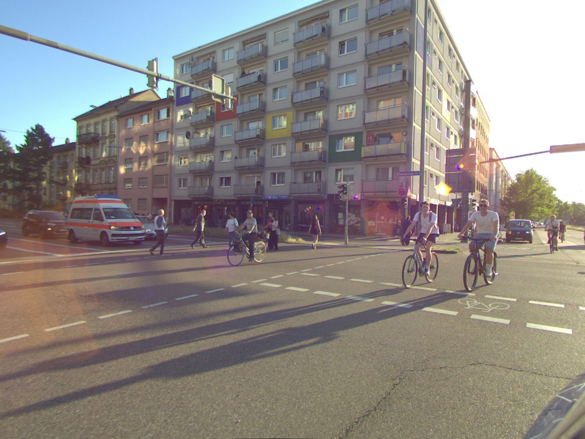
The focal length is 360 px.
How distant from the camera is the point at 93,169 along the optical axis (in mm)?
57735

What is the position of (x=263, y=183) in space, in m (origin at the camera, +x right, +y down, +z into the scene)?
(-3.07, -3.60, 37.76)

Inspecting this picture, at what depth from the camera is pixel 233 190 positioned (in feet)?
131

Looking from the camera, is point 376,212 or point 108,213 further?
point 376,212

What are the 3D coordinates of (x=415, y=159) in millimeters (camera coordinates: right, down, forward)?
(9881, -4671, 29702)

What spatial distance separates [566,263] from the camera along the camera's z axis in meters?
12.3

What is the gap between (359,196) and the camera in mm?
31747

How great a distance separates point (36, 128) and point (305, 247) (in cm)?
6259

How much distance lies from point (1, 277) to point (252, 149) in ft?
106

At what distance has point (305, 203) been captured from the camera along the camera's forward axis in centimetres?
4393

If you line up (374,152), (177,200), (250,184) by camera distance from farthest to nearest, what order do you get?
(177,200) → (250,184) → (374,152)

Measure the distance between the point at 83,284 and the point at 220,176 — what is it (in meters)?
34.4

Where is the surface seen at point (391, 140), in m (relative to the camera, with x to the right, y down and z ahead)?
(8.36, -6.49, 31.25)

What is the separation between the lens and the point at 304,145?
35204 millimetres

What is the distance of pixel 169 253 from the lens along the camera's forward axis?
543 inches

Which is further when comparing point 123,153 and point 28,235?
point 123,153

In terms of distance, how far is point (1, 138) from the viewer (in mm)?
70662

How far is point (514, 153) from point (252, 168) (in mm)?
23578

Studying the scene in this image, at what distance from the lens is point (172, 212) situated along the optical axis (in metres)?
46.3

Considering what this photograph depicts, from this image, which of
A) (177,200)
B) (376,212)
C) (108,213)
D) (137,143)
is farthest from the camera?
(137,143)

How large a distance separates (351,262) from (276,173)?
26.2m

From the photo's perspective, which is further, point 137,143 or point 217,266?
point 137,143

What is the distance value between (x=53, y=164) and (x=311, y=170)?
176ft
